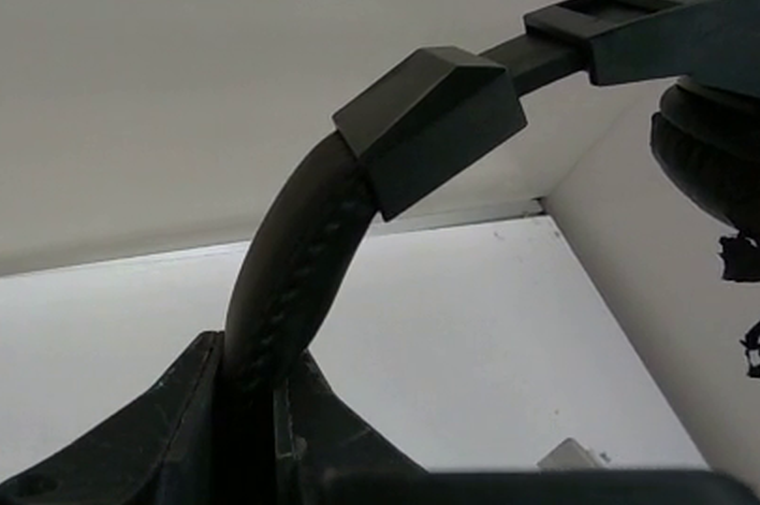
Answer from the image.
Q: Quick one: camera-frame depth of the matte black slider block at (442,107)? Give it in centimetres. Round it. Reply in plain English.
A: Approximately 10 cm.
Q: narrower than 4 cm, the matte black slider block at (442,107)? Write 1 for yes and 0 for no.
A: 1
